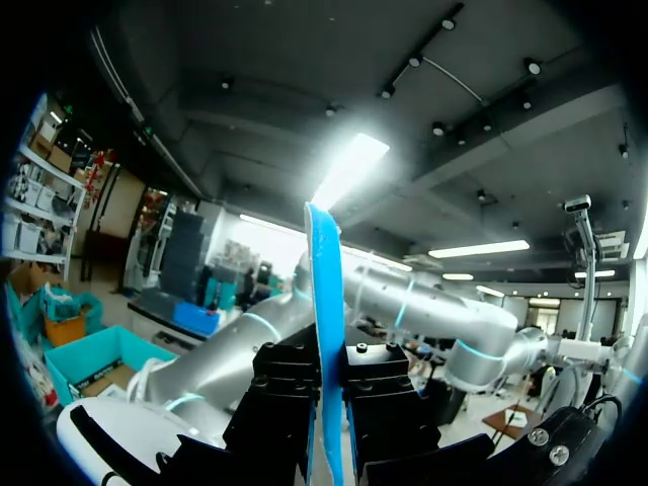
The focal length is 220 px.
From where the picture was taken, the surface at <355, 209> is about 4079 millimetres away.
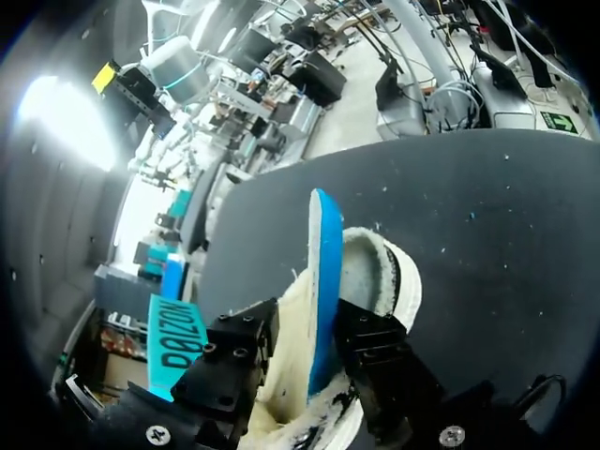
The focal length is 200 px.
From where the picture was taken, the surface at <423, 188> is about 148 millimetres away.
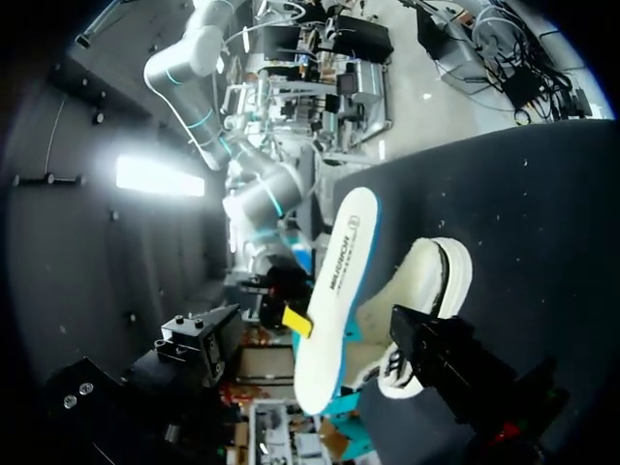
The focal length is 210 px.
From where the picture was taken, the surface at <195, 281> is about 4204 millimetres away.
